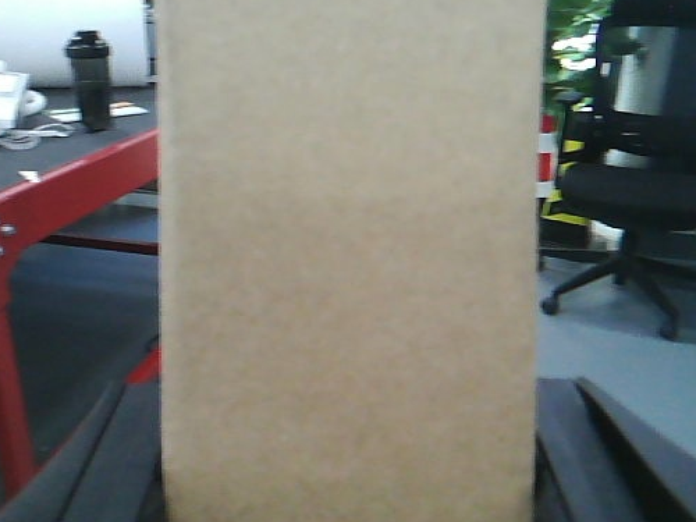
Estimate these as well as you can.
Q1. Give me the difference in range between the spot at [668, 54] and the spot at [440, 195], the first being farther. [mm] Roughly is fine.
A1. Close to 2234 mm.

Q2. What's the z-distance of the cardboard box at [351, 262] from the camera (mm)? Roughly is fine.
A2. Somewhere near 85 mm.

Q3. Give the depth of the spot at [475, 437] relative to the camera. [mm] Roughly is fine.
A3. 88 mm or so.

Q4. Let me know how far beyond the spot at [45, 166] the spot at [653, 160] sits along the viewing direction. [mm] Roughly is fine.
A4. The spot at [653, 160] is 1134 mm farther back.

Q5. More than 140 mm between the camera and the spot at [261, 171]?
A5. No.

Q6. What distance separates the spot at [318, 334] from the camera (mm)? Roughly is fine.
A6. About 86 mm.

Q7. Judging from the image, how far is the cardboard box at [351, 262] from the spot at [668, 54] (mm)? Roughly is fine.
A7. I get 2564 mm.

